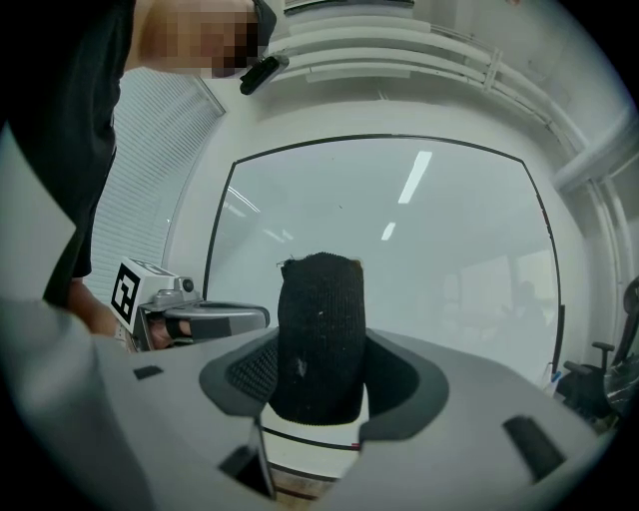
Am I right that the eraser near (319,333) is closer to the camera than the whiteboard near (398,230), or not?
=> Yes
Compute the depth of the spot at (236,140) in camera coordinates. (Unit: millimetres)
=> 898 mm
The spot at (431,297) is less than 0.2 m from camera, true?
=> No
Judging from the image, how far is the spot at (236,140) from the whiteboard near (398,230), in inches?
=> 51.0 in
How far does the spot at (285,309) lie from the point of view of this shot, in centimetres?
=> 9.8 cm
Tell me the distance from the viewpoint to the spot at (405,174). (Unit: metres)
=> 0.352 m
